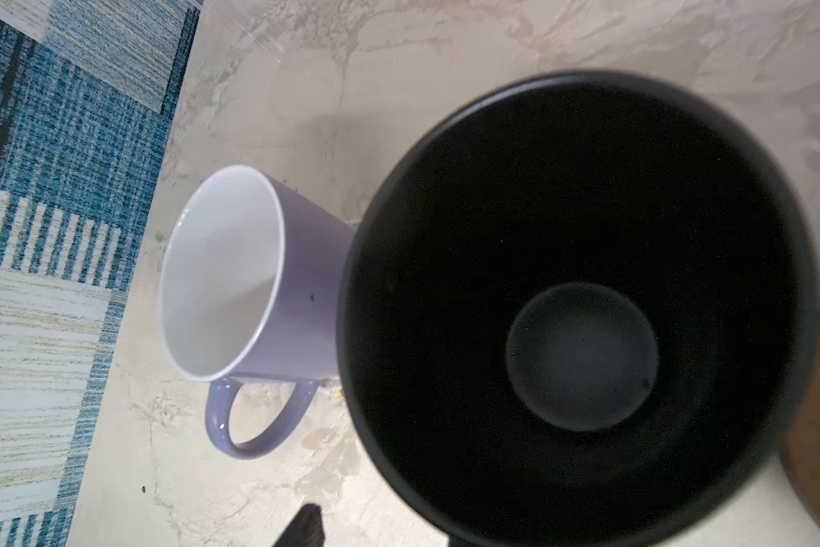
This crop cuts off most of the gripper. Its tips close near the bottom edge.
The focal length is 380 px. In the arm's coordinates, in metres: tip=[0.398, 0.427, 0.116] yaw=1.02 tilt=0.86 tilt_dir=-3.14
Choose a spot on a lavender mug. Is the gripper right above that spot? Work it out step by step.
Lavender mug: at (299, 294)
Where the gripper would land: (513, 476)
Offset right in the image ≈ -0.054 m
Offset up in the image ≈ 0.069 m
Image right, in the arm's axes = (cos(yaw), sin(yaw)) = (cos(1.02), sin(1.02)) = (0.523, 0.852)
Image up, in the arm's axes = (-sin(yaw), cos(yaw)) = (-0.852, 0.523)
Move = offset right · image right + offset up · image up = -0.054 · (0.523, 0.852) + 0.069 · (-0.852, 0.523) = (-0.087, -0.010) m
Goal = tip + move = (0.398, 0.427) + (-0.087, -0.010) = (0.311, 0.417) m
Distance to move = √((-0.087)² + (-0.010)²) = 0.088 m
Lined up (within 0.02 m)? 0.088 ≥ 0.02, so no
